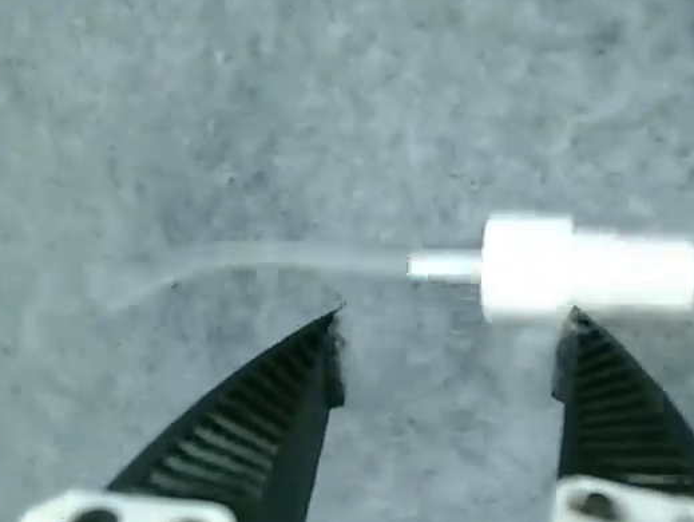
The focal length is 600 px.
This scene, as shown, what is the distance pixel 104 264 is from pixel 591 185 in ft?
0.401

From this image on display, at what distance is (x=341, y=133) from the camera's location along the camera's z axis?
0.400ft

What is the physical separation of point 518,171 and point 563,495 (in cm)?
5.8

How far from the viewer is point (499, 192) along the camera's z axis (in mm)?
115

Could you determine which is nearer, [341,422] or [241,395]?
[241,395]

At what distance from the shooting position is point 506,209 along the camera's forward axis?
0.380 feet

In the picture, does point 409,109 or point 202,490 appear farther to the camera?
point 409,109

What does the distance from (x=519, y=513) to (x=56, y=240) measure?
0.138m

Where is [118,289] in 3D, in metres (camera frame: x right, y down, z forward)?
(-0.061, 0.008, 0.165)

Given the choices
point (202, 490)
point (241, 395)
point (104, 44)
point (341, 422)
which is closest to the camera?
point (202, 490)

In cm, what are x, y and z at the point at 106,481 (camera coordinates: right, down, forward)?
(-7.9, 7.2, 20.5)

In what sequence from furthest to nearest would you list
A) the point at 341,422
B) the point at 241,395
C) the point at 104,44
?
the point at 341,422 → the point at 104,44 → the point at 241,395

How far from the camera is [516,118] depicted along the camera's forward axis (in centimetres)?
10.8

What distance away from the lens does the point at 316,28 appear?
0.115 metres

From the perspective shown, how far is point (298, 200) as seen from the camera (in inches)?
5.21

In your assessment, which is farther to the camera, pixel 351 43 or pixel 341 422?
pixel 341 422

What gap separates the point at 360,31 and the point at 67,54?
0.071 metres

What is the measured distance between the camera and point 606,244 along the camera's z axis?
4.41 inches

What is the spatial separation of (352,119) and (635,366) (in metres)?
0.070

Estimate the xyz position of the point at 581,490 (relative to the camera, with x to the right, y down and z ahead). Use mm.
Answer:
(30, 29, 78)

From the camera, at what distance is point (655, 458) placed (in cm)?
8.5

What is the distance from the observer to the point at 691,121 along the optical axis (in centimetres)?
9.8
